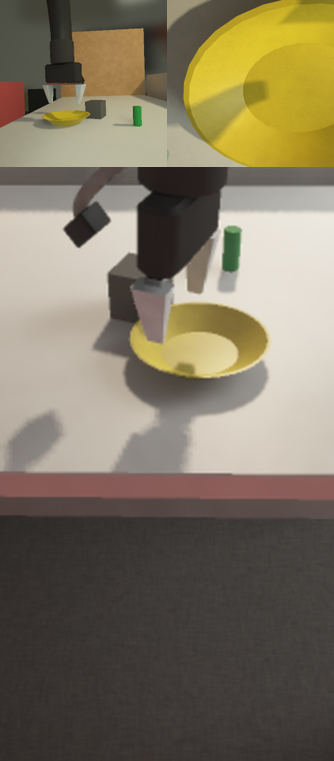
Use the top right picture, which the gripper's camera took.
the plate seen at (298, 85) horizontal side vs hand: Right
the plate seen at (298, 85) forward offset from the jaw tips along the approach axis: 0.049m
